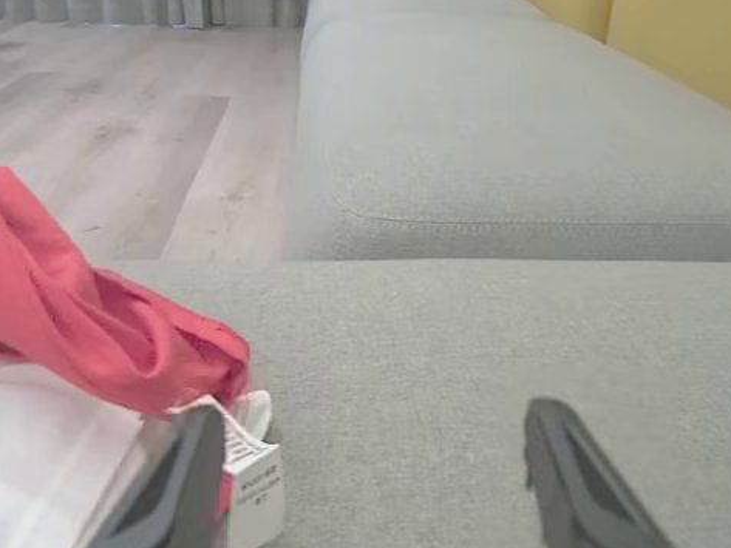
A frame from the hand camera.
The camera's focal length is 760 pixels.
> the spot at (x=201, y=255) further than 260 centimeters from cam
nope
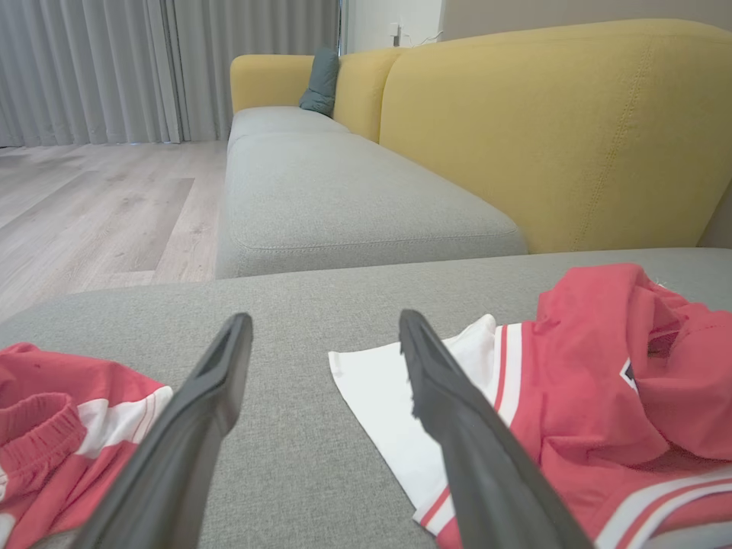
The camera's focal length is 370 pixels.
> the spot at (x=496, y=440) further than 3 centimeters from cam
yep
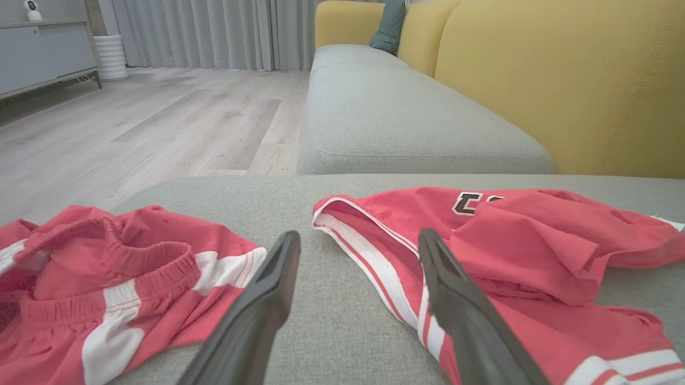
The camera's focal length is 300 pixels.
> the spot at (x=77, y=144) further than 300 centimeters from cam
nope
